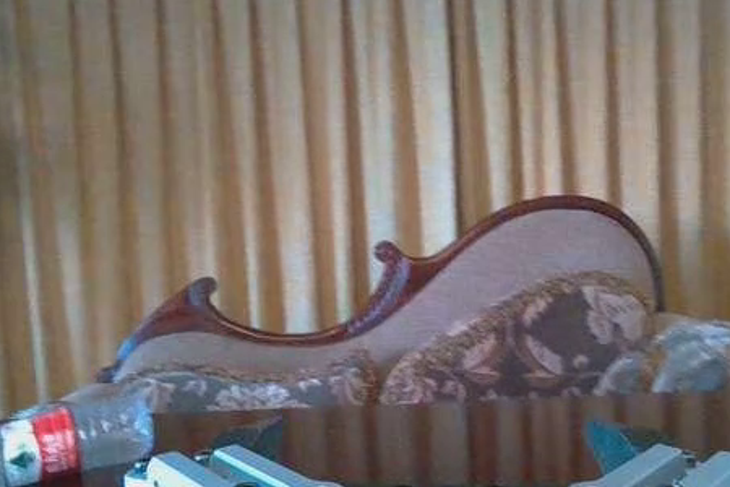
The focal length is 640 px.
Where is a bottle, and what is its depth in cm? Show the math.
Pixel: (64, 437)
Edges: (16, 419), (31, 482)
Apparent size = sqrt((31 - 16)**2 + (482 - 419)**2) = 65 px
Real size ~ 5.4 cm
Depth = focal length * real size / apparent size = 640 * 5.4 / 65 = 53.2 cm
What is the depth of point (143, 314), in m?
2.475
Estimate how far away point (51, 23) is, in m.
2.382
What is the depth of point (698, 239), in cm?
242.4
